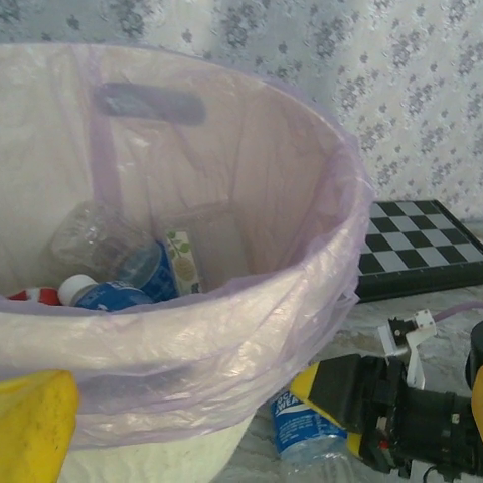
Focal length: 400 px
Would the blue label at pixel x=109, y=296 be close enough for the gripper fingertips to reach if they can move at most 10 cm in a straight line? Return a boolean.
False
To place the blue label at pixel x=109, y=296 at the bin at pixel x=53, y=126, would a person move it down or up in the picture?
Up
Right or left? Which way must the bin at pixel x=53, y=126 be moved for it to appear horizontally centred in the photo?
Right
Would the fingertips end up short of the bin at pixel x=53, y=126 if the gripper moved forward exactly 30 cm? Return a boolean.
False
